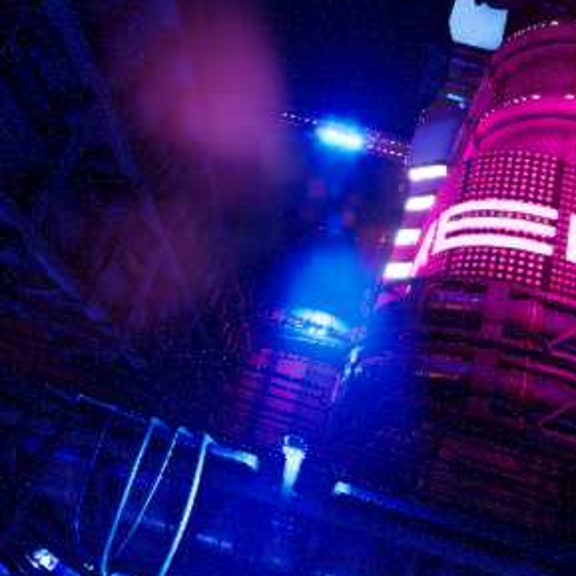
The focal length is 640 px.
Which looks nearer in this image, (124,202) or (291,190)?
(124,202)

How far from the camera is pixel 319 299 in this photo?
22.7m

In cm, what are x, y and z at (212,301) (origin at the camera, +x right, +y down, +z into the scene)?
(-233, 32, 2070)

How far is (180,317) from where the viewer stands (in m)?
20.9

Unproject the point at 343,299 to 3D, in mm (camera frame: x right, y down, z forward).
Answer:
(1970, 298, 21868)

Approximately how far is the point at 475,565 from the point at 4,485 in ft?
24.3

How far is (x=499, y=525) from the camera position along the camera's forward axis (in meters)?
10.1

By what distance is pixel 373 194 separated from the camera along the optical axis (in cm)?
1460

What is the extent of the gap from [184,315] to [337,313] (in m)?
5.81

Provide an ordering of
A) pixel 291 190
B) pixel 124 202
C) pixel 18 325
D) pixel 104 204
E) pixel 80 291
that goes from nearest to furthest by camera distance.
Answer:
pixel 80 291, pixel 124 202, pixel 104 204, pixel 291 190, pixel 18 325

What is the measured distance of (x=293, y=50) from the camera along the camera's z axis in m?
10.9

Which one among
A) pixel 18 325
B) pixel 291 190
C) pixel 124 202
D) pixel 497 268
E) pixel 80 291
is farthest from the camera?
pixel 18 325

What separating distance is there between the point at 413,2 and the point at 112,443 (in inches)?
324

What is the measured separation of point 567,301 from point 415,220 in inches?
816

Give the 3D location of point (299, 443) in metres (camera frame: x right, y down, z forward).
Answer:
(0.17, 1.68, 7.42)

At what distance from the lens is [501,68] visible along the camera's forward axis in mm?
31482

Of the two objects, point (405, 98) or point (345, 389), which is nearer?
point (405, 98)

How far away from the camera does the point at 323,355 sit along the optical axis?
29.4 meters

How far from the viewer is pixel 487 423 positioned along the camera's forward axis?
23.4m

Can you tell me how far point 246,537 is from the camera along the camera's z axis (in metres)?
11.2

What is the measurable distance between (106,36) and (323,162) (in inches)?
232

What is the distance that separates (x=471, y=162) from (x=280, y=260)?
11.4m
